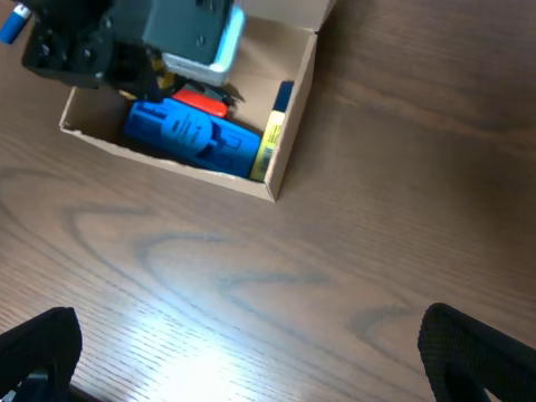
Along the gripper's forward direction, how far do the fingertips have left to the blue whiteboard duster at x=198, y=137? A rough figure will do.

about 29 centimeters

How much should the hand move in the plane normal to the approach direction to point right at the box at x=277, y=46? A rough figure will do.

3 centimeters right, 6 centimeters up

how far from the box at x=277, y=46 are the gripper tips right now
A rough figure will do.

about 30 centimeters

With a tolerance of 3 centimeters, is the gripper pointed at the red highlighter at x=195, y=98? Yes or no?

no

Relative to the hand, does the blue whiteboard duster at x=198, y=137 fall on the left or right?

left

